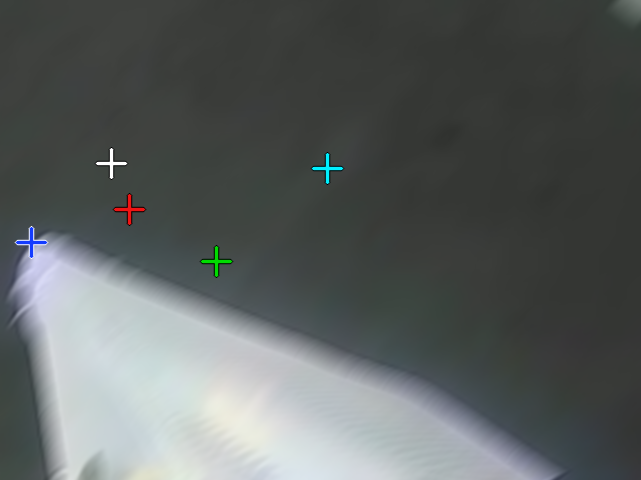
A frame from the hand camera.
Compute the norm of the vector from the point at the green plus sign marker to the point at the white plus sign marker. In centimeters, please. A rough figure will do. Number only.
5

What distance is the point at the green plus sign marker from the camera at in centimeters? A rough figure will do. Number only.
31

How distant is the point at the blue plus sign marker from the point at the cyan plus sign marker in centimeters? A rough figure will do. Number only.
10

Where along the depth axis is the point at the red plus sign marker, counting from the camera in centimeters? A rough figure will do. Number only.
31

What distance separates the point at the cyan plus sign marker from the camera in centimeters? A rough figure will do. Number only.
33

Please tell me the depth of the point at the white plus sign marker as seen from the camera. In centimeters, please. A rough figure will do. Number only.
31

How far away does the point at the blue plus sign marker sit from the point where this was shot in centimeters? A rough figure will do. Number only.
30

